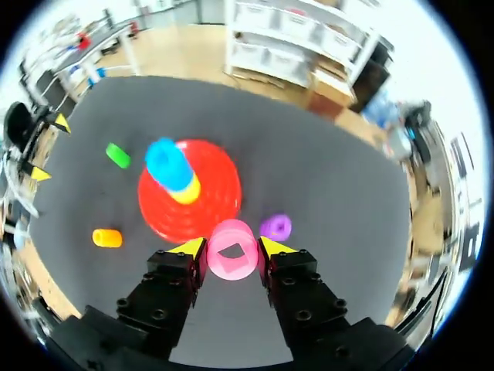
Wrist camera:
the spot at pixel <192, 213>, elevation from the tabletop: 3 cm
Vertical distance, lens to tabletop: 26 cm
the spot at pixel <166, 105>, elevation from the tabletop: 0 cm
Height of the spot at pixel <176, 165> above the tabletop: 12 cm
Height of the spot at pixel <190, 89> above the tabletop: 0 cm
